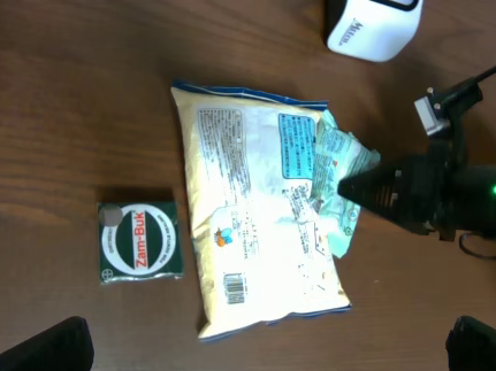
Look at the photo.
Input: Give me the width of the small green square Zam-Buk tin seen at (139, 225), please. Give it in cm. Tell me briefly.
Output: 5.9 cm wide.
